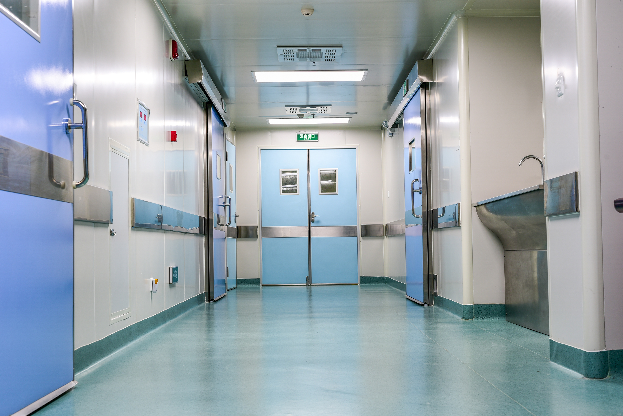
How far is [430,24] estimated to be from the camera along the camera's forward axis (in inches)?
187

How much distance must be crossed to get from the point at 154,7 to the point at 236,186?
490 cm

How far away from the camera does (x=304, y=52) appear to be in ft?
17.7

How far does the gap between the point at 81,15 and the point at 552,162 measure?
2658 millimetres

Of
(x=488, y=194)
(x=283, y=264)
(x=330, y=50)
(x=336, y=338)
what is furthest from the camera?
(x=283, y=264)

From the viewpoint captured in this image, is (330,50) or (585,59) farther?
(330,50)

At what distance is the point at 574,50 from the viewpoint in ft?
8.04

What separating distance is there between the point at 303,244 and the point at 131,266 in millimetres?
5504

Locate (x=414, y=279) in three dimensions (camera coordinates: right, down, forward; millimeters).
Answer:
(1225, 843, 5926)

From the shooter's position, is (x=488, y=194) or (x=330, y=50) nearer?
(x=488, y=194)

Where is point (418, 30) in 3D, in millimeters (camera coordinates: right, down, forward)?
(1049, -1743, 4926)

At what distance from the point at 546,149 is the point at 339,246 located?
6.27 meters

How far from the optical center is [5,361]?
1788mm

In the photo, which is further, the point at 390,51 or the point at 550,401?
the point at 390,51

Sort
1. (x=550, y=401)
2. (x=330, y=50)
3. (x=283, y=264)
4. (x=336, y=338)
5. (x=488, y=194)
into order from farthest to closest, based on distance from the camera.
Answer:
1. (x=283, y=264)
2. (x=330, y=50)
3. (x=488, y=194)
4. (x=336, y=338)
5. (x=550, y=401)

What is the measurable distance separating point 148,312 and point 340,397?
2.21 meters

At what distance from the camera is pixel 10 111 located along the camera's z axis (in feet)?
6.10

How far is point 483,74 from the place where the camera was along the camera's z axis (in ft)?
14.5

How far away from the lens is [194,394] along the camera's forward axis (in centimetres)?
223

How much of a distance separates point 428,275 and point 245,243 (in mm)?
4168

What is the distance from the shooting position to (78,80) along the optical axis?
8.64 feet

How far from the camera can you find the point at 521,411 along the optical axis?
1.93 m

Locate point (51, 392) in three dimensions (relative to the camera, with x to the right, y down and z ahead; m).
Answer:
(-1.11, 0.79, 2.13)
